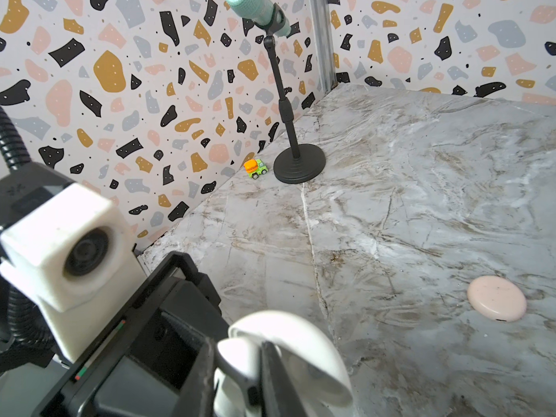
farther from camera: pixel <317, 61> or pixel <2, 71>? pixel <317, 61>
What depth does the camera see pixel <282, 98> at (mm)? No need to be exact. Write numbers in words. five hundred eight millimetres
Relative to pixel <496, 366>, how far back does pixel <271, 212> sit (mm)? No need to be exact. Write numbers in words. two hundred twenty-six millimetres
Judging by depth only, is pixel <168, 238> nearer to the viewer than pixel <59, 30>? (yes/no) no
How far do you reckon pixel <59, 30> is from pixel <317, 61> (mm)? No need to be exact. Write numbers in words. six hundred thirty-nine millimetres
